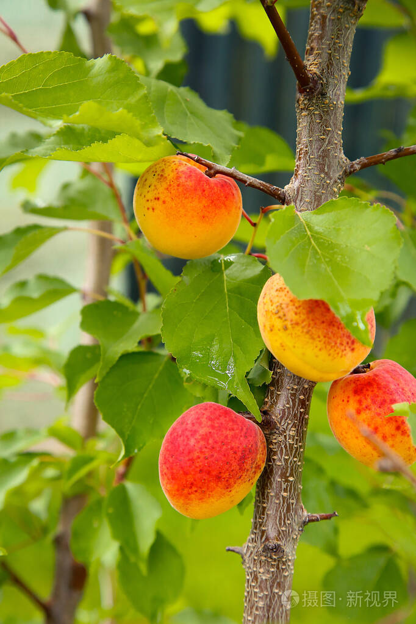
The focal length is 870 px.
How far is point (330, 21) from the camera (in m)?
0.384
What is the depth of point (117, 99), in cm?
36.1
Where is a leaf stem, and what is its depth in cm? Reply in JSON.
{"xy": [97, 233], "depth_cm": 57.3}
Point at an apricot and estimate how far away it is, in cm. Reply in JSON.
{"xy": [308, 334], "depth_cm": 34.0}
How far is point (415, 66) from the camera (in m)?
0.703
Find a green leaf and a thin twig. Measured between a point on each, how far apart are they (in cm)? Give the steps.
Green leaf: pixel (217, 321), depth ≈ 37.9 cm
Thin twig: pixel (236, 177), depth ≈ 36.5 cm
Gap in the image plane ≈ 6.1 cm
Depth gap = 37.9 − 36.5 = 1.4 cm
Distance = √(gap in the image plane² + depth gap²) = √(6.1² + 1.4²) = 6.3 cm
